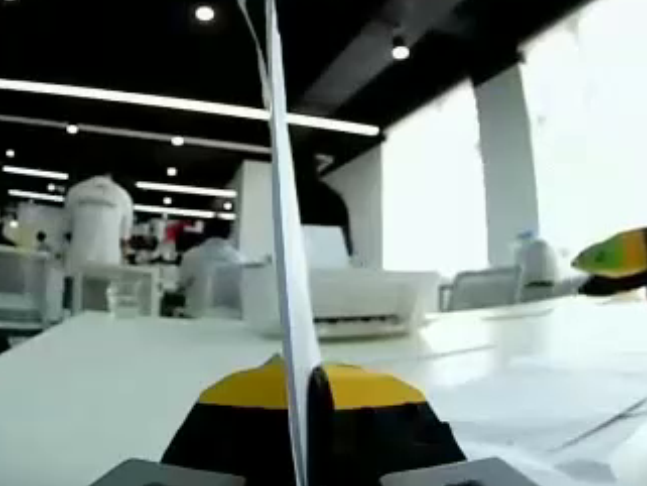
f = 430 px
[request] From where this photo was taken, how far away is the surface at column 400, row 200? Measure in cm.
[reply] That's 485.4 centimeters.
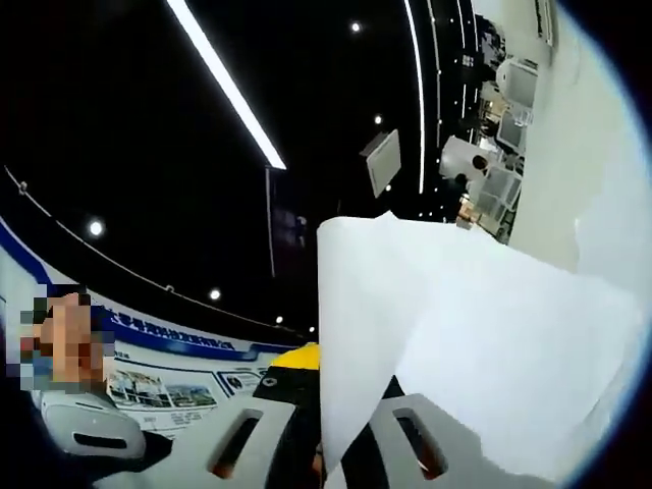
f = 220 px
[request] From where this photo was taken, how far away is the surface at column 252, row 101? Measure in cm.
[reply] That's 172.6 centimeters.
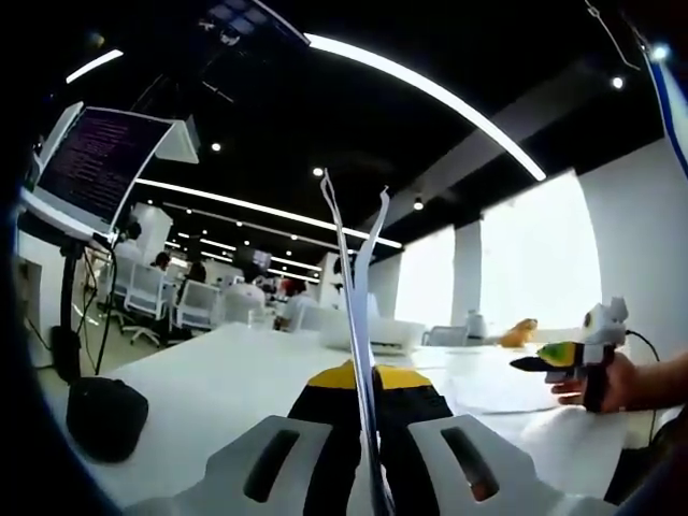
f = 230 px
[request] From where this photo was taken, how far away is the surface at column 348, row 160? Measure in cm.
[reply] That's 299.7 centimeters.
